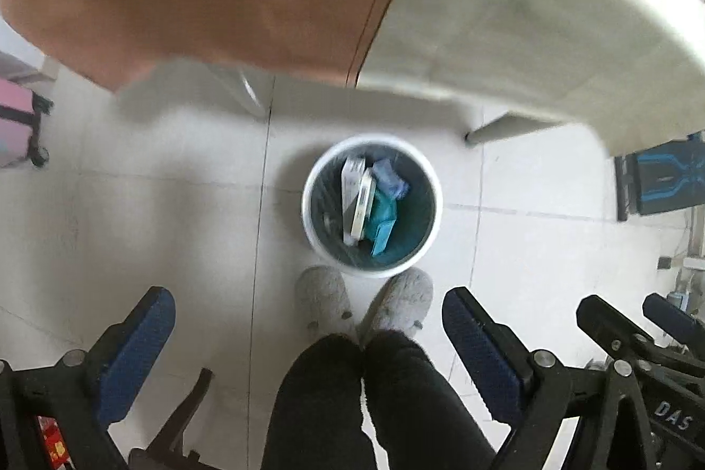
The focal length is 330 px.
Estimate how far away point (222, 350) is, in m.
0.81
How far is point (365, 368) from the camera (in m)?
0.62
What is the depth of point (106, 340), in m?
0.07
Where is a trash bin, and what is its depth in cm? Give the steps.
Pixel: (420, 208)
Edge pixels: (372, 134), (372, 277)
Size in pixels = 277 - 134 = 143 px
True size ~ 25.3 cm
Depth = focal length * true size / size in pixels = 330 * 25.3 / 143 = 58.4 cm
